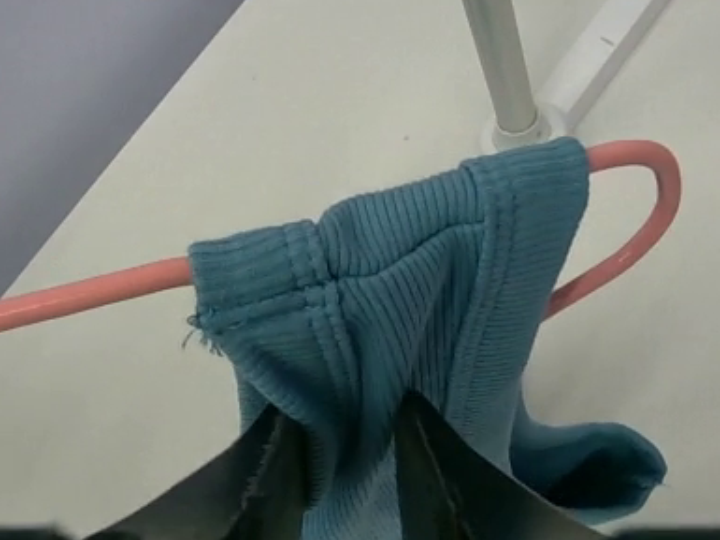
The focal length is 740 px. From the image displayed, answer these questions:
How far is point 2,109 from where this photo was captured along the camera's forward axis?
0.612 meters

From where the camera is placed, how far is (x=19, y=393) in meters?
0.574

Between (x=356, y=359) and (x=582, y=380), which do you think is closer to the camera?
(x=356, y=359)

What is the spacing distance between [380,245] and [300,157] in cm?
46.4

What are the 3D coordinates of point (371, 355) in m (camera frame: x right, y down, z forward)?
(0.002, 0.015, 0.125)

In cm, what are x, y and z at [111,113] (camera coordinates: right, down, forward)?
(-23.1, -14.5, 68.6)

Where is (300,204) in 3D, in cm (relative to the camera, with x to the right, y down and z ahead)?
(-4.5, -4.8, 55.1)

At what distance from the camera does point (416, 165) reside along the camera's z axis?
0.527 m

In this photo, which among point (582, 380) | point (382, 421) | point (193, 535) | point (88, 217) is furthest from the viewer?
point (88, 217)

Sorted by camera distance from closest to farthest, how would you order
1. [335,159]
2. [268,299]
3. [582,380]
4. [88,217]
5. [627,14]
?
[268,299], [582,380], [627,14], [335,159], [88,217]

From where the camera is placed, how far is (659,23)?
0.503 m

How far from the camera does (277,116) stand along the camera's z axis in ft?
1.975

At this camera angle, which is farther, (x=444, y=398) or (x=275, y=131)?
(x=275, y=131)

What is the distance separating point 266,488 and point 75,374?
1.691 feet

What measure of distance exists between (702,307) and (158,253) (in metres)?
0.396

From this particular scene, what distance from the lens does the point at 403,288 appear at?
0.119 m

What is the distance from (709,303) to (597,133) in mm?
138

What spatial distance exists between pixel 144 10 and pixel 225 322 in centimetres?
62.5

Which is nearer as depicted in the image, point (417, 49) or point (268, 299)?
point (268, 299)

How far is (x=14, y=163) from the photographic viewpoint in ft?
2.099

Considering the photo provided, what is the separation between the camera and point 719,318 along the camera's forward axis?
40.1cm

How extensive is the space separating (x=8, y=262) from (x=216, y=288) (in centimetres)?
63.7

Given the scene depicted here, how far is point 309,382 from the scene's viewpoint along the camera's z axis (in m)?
0.124
